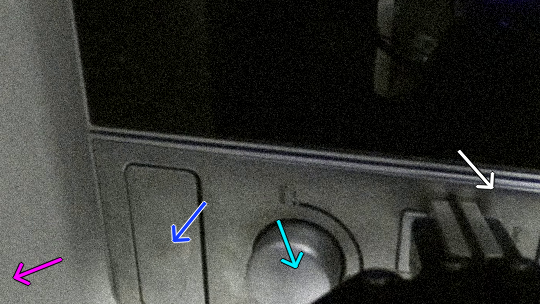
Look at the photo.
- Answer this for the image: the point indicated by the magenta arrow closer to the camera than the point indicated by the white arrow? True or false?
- false
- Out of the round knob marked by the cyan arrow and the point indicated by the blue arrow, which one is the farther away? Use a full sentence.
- Ranking the round knob marked by the cyan arrow and the point indicated by the blue arrow by depth, the farther comes out as the point indicated by the blue arrow.
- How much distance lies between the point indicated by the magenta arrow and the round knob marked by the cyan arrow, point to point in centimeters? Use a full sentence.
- The round knob marked by the cyan arrow lies at a distance from the point indicated by the magenta arrow of about 9.4 cm.
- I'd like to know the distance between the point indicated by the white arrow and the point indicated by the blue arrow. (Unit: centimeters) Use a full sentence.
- The direct distance between the point indicated by the white arrow and the point indicated by the blue arrow works out to 11.5 cm.
